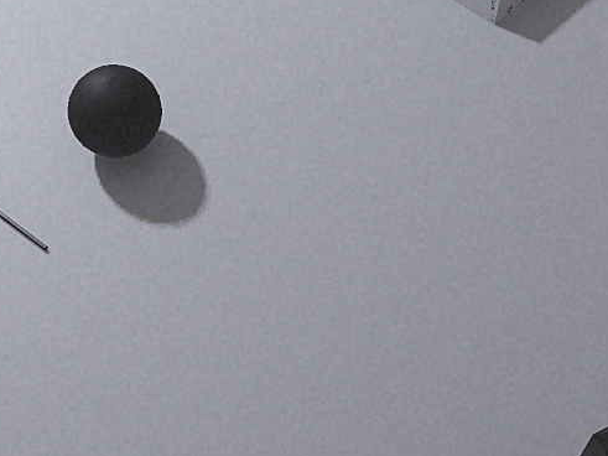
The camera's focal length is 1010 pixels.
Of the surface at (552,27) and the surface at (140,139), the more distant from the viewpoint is the surface at (552,27).
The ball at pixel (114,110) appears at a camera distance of 23.1 inches.
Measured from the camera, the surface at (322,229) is 23.6 inches away.
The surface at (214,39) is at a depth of 27.1 inches.
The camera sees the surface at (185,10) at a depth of 27.7 inches.
